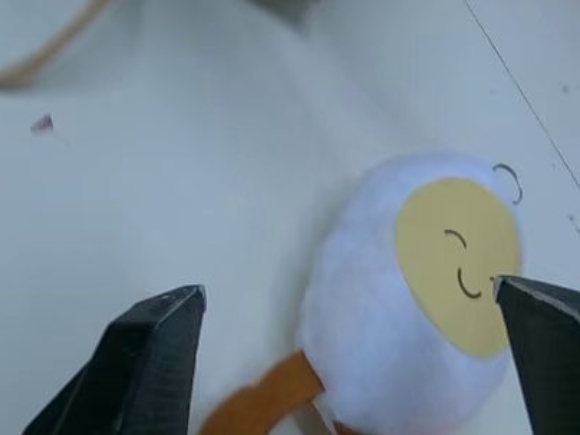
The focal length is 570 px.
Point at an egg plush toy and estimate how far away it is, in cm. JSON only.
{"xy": [414, 313], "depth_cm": 13.6}
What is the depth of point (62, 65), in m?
0.157
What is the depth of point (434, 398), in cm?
13.9
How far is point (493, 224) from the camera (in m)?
0.163
